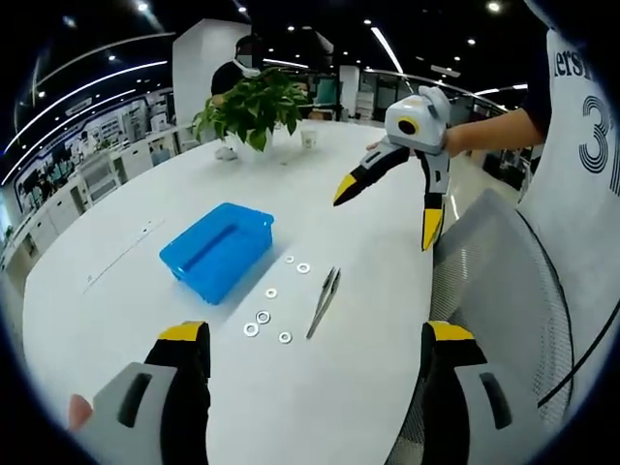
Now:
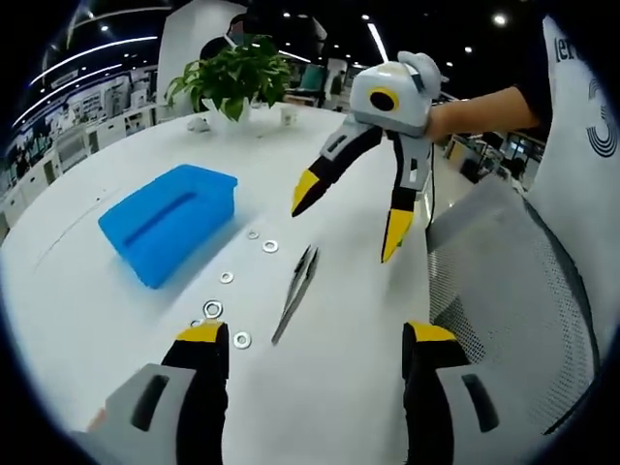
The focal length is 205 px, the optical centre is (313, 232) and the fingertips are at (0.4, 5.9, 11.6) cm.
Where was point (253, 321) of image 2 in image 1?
[292, 323]
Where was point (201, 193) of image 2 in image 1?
[242, 227]
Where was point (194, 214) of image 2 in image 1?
[240, 245]
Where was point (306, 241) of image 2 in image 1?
[330, 264]
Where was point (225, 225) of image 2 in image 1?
[266, 253]
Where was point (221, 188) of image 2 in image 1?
[260, 224]
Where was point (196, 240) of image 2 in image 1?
[244, 266]
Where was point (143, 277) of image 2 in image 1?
[205, 296]
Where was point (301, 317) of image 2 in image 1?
[329, 321]
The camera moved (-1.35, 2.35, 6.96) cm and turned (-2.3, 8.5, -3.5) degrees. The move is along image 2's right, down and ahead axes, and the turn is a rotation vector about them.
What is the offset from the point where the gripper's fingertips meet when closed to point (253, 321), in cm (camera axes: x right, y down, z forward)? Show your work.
Same point in image 1: (292, 323)
Lens distortion: small
With the camera's turn undone = (292, 323) rotated by (2.3, -8.5, 3.5) degrees = (256, 313)
Shift in y = 313 - 321 = -8 px, too small to triangulate
Depth ~ 16.3 cm
Right of the camera ~ -5.3 cm
Down from the camera ~ 7.8 cm
Offset = (right, down, depth) - fingertips = (-5.3, 7.8, 16.3) - (0.4, 5.9, 11.6) = (-5.7, 1.9, 4.7) cm
Between the fingers? no
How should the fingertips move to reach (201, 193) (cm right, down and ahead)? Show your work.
Same point in image 1: (242, 227)
Lens distortion: too large to triangulate
Depth ~ 27.1 cm
Right of the camera ~ -17.0 cm
Down from the camera ~ -6.0 cm
Offset = (right, down, depth) - fingertips = (-17.0, -6.0, 27.1) - (0.4, 5.9, 11.6) = (-17.4, -11.9, 15.5) cm
Between the fingers? no
